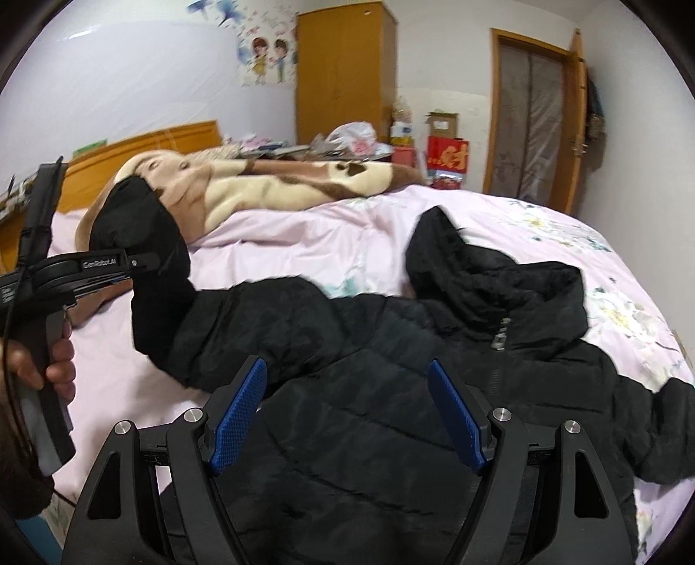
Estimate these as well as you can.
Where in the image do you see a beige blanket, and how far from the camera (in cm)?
(x=269, y=186), 71.8 centimeters
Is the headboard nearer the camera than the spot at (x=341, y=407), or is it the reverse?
the spot at (x=341, y=407)
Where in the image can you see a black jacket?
(x=391, y=347)
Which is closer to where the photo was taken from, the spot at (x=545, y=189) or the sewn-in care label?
not in this picture
